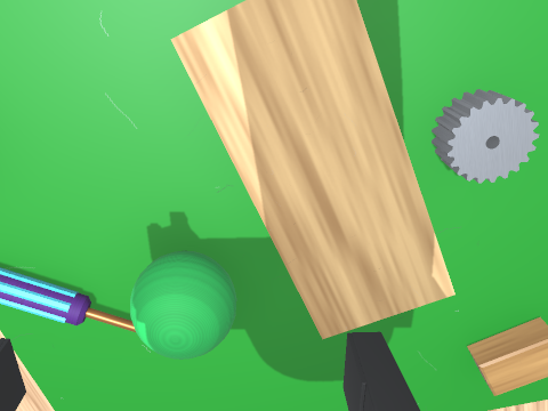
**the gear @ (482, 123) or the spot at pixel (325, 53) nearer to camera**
the spot at pixel (325, 53)

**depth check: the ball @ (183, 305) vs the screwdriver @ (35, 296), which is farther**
the screwdriver

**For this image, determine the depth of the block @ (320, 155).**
approximately 17.3 centimetres

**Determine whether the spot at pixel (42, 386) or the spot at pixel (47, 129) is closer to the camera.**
the spot at pixel (47, 129)

